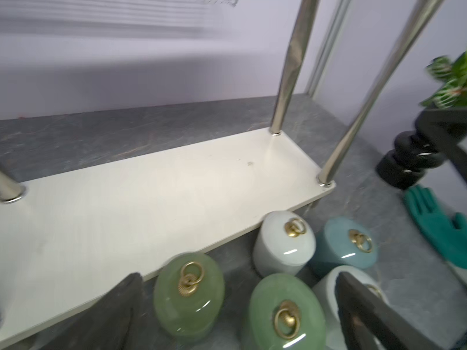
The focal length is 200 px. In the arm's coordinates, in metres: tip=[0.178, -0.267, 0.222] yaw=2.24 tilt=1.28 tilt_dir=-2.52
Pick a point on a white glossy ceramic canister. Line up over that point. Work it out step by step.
White glossy ceramic canister: pixel (285, 243)
Where the gripper would land: (212, 339)
Offset right in the picture: about 0.085 m
Offset up in the picture: about 0.090 m
Picture right, in the arm's axes = (cos(yaw), sin(yaw)) = (cos(2.24), sin(2.24)) = (-0.620, 0.784)
Picture up, in the arm's axes = (-sin(yaw), cos(yaw)) = (-0.784, -0.620)
Move = offset right * picture right + offset up * picture up = 0.085 * (-0.620, 0.784) + 0.090 * (-0.784, -0.620) = (-0.123, 0.011) m
Target = tip + move = (0.178, -0.267) + (-0.123, 0.011) = (0.055, -0.256) m
Distance to move = sqrt((-0.123)^2 + 0.011^2) = 0.123 m
Lined up to begin with (within 0.02 m)? 0.123 >= 0.02, so no
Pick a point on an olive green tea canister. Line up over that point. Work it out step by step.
Olive green tea canister: pixel (189, 283)
Where the gripper would land: (212, 339)
Offset right in the picture: about -0.028 m
Offset up in the picture: about 0.040 m
Picture right, in the arm's axes = (cos(yaw), sin(yaw)) = (cos(2.24), sin(2.24)) = (-0.620, 0.784)
Picture up, in the arm's axes = (-sin(yaw), cos(yaw)) = (-0.784, -0.620)
Move = offset right * picture right + offset up * picture up = -0.028 * (-0.620, 0.784) + 0.040 * (-0.784, -0.620) = (-0.014, -0.047) m
Target = tip + move = (0.178, -0.267) + (-0.014, -0.047) = (0.164, -0.314) m
Distance to move = sqrt((-0.014)^2 + (-0.047)^2) = 0.049 m
Lined up to begin with (within 0.02 m)? 0.049 >= 0.02, so no
